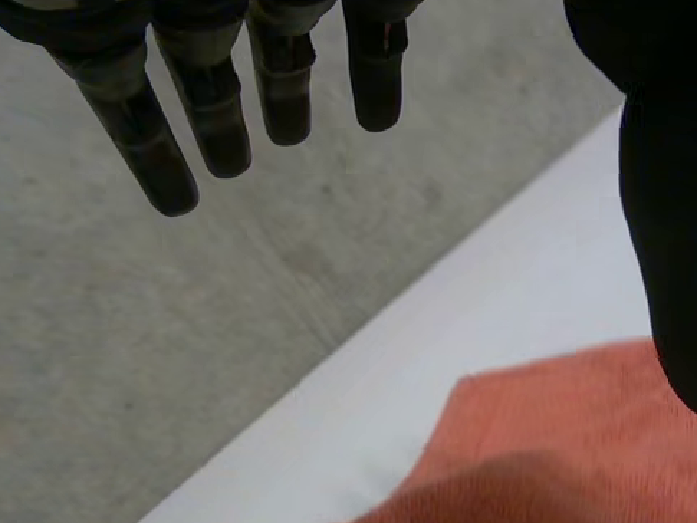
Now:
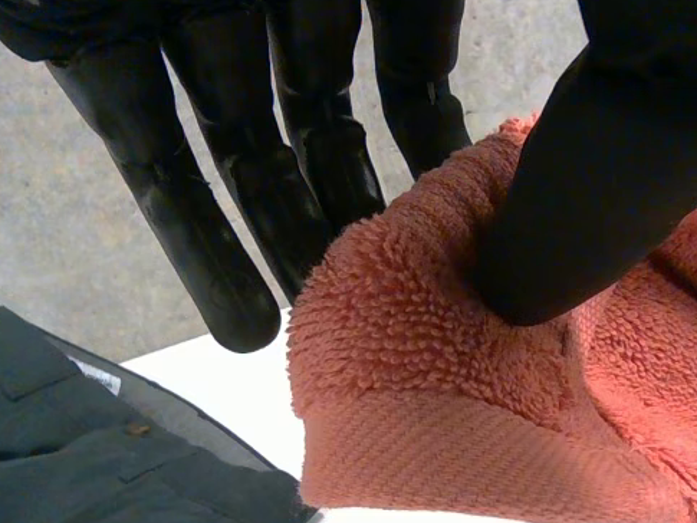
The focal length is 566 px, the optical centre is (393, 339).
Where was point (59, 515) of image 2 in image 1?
out of view
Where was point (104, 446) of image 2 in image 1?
out of view
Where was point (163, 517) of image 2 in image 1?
out of view
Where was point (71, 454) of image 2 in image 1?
out of view
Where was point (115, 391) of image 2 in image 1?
out of view
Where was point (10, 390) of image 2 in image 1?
out of view
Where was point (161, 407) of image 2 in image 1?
out of view
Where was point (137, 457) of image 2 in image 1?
out of view
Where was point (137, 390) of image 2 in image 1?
out of view
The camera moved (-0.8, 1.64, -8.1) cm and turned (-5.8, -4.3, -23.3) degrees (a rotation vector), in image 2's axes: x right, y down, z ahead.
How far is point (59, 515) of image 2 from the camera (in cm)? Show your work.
Match in image 1: out of view, so can't triangulate
Depth by eye: about 31.5 cm
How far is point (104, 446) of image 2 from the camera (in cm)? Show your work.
Match in image 1: out of view, so can't triangulate
Depth by eye: about 38.3 cm
